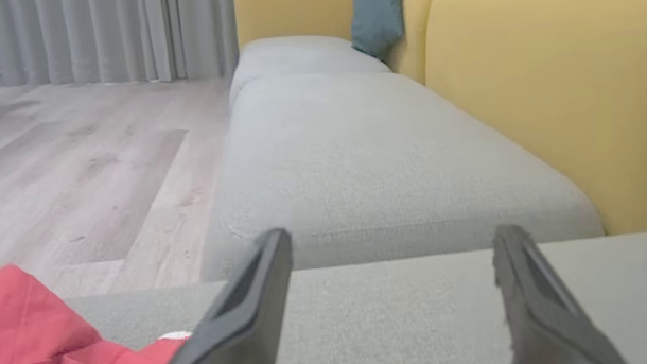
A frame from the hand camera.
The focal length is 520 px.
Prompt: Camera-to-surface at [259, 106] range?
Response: 122.0 centimetres.

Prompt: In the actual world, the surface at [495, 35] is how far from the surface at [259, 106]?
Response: 55.5 centimetres.

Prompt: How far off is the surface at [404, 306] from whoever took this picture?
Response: 41.5 centimetres.

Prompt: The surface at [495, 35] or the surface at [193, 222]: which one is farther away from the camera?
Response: The surface at [193, 222].

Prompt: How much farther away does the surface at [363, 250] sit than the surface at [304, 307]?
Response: 22.5 centimetres.

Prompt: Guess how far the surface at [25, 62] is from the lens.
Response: 356.7 centimetres.

